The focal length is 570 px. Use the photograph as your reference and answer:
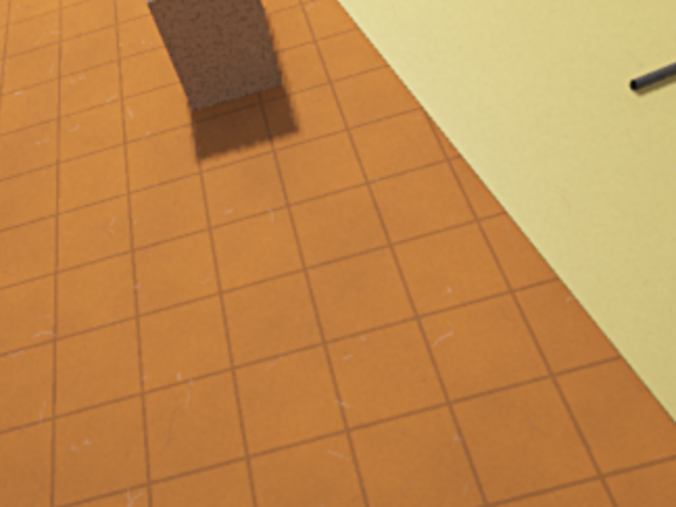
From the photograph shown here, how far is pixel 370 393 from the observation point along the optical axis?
19.3cm

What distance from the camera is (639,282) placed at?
0.672 feet

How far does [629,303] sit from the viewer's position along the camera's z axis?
0.657ft

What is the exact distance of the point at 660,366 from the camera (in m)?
0.185

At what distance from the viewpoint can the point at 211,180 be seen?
26.8 cm

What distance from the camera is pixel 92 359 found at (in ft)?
0.709

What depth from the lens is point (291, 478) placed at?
177mm

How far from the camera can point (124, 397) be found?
204 mm

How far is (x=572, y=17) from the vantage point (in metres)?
0.298
